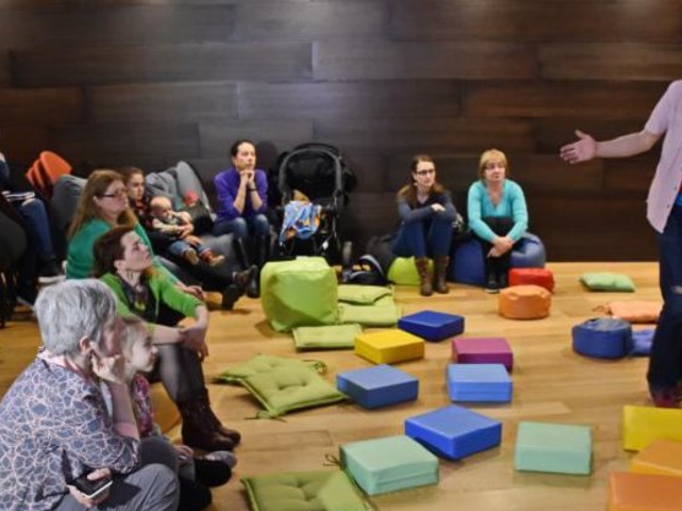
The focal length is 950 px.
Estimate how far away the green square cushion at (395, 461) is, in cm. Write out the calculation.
Edges: (345, 472), (436, 457)
Actual span ≈ 34.3 cm
Apparent span = √((436 - 345)² + (472 - 457)²) = 92 px
Depth = focal length × actual span / apparent span = 950 × 34.3 / 92 = 354.2 cm
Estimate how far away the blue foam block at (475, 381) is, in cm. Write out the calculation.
Edges: (445, 383), (513, 383)
Actual span ≈ 31.3 cm
Apparent span = 513 - 445 = 68 px
Depth = focal length × actual span / apparent span = 950 × 31.3 / 68 = 437.3 cm
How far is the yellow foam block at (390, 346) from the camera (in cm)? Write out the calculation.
Edges: (354, 346), (425, 346)
Actual span ≈ 38.0 cm
Apparent span = 425 - 354 = 71 px
Depth = focal length × actual span / apparent span = 950 × 38.0 / 71 = 508.5 cm
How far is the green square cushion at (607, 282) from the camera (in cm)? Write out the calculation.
Edges: (579, 282), (633, 282)
Actual span ≈ 38.4 cm
Apparent span = 633 - 579 = 54 px
Depth = focal length × actual span / apparent span = 950 × 38.4 / 54 = 675.6 cm
